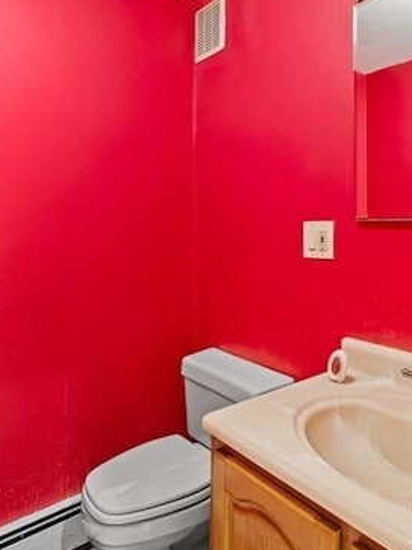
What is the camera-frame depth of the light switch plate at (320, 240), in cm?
127.7
